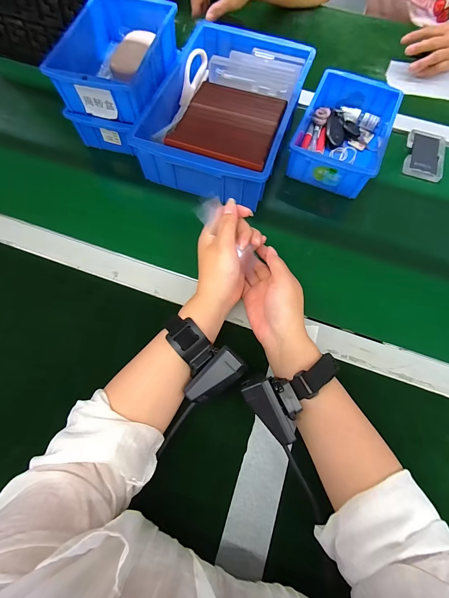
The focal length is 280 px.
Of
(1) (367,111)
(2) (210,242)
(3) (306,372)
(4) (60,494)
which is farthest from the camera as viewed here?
(1) (367,111)

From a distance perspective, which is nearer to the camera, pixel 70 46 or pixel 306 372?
pixel 306 372

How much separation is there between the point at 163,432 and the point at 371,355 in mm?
278

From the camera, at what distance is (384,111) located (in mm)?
485

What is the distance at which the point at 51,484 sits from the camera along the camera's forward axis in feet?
0.728

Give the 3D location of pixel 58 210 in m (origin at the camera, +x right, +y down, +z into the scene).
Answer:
(-0.317, -0.169, 0.529)

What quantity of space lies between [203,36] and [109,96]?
9.03 inches

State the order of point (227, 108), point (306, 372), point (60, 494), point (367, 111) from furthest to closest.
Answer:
1. point (367, 111)
2. point (227, 108)
3. point (306, 372)
4. point (60, 494)

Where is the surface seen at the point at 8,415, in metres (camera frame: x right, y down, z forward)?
(-0.328, 0.176, 0.419)

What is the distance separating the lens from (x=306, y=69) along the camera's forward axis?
18.11 inches

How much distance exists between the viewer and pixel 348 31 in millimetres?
625

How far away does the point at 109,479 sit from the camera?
0.254 meters

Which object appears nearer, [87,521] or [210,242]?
[87,521]

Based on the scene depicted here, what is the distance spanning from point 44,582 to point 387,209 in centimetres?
57.1

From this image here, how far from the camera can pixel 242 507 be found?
0.309 meters

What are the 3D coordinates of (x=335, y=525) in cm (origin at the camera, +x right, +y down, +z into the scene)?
(10.4, 21.3, 26.0)

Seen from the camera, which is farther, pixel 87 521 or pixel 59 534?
pixel 87 521

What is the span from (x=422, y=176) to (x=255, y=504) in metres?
0.561

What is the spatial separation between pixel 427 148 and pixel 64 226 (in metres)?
0.696

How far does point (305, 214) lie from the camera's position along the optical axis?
465 millimetres

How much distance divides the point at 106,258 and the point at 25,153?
0.234 meters

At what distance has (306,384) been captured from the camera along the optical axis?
28.7 centimetres

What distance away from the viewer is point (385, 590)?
220 millimetres
